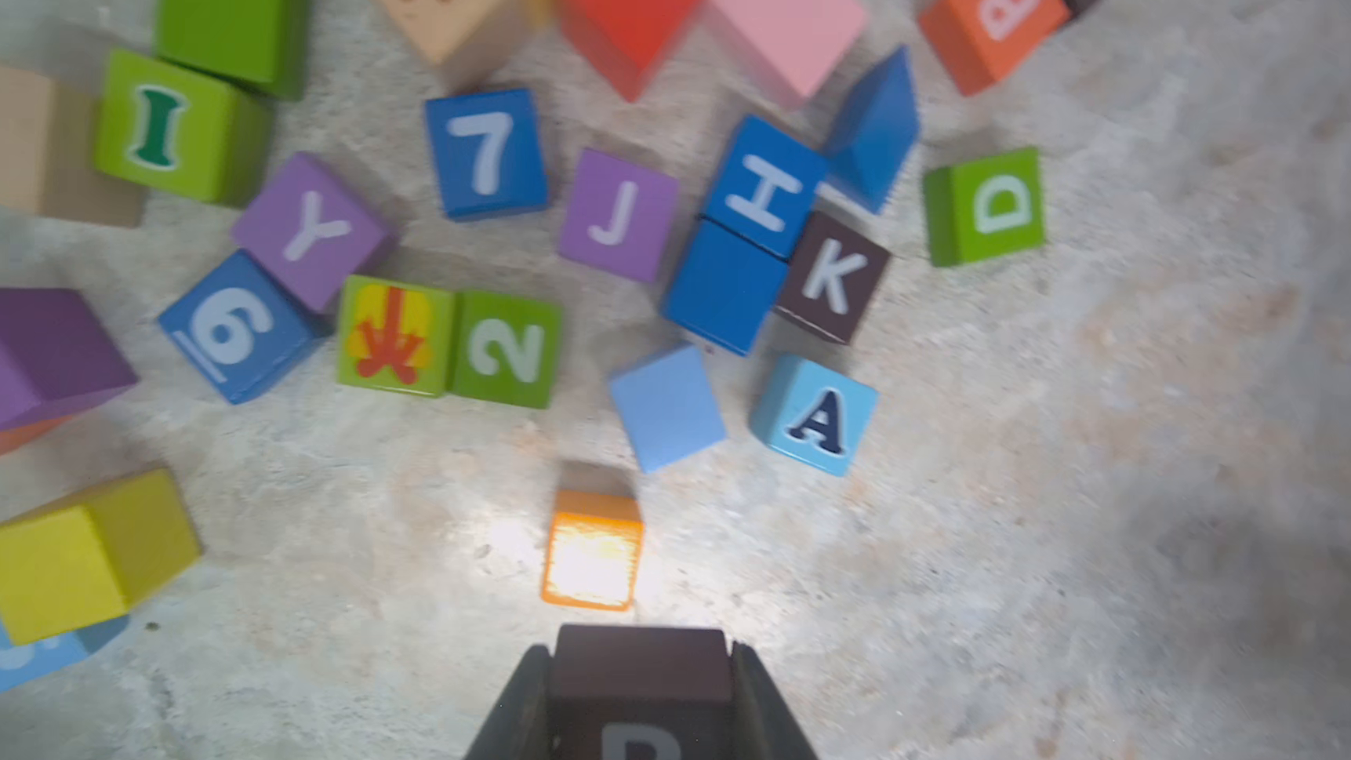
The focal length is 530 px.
Suppose the image is a map with north at the bottom. Is the yellow block at x=78, y=558 north of the cube at x=241, y=329? -> yes
Sorting detections by x descending, would the yellow block at x=78, y=558 come before or after an object sitting exactly at the image centre? -> after
